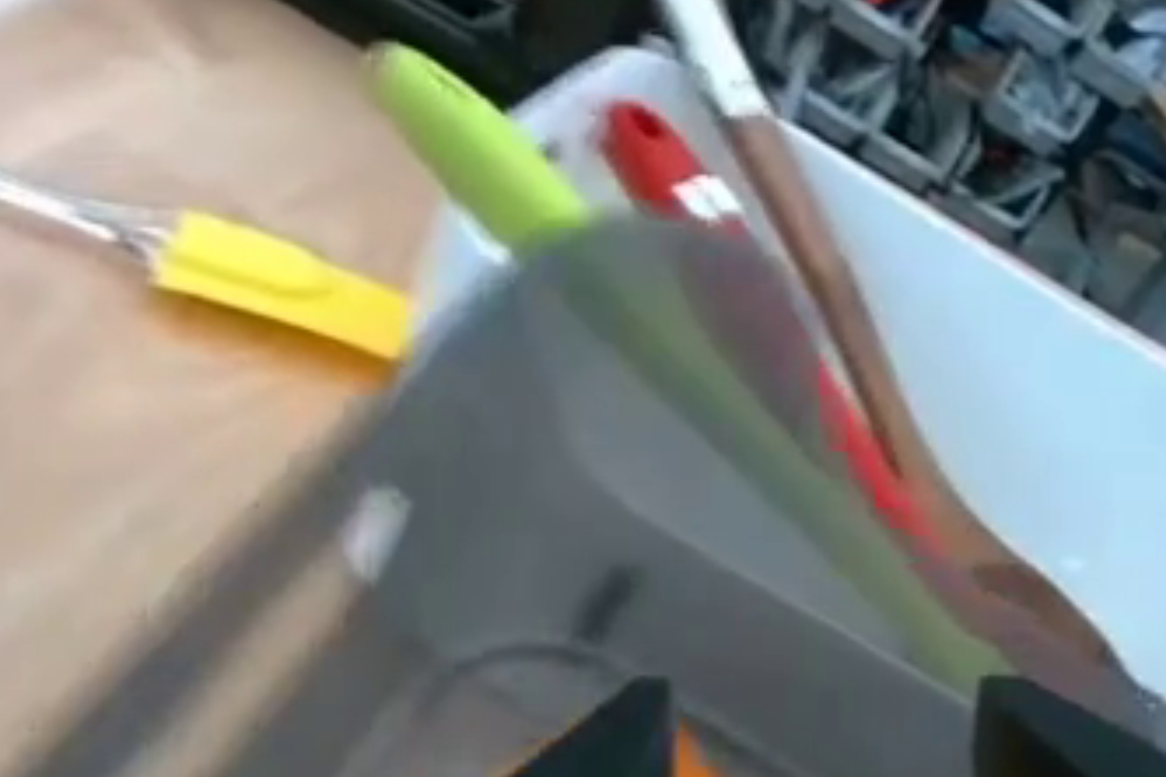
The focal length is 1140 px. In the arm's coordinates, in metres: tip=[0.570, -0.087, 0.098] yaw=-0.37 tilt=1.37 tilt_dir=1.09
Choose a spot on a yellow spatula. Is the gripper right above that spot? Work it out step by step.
Yellow spatula: pixel (292, 285)
Going straight down, the gripper lands: below the picture
Error right in the picture ≈ -0.084 m
Error up in the picture ≈ 0.167 m
Picture right, in the arm's axes = (cos(yaw), sin(yaw)) = (cos(-0.37), sin(-0.37)) = (0.932, -0.362)
Picture up, in the arm's axes = (-sin(yaw), cos(yaw)) = (0.362, 0.932)
Move = error right · picture right + error up · picture up = -0.084 · (0.932, -0.362) + 0.167 · (0.362, 0.932) = (-0.018, 0.186) m
New position = tip + move = (0.570, -0.087) + (-0.018, 0.186) = (0.552, 0.099) m
Distance to move = √((-0.018)² + 0.186²) = 0.187 m
Lined up (within 0.02 m)? 0.187 ≥ 0.02, so no
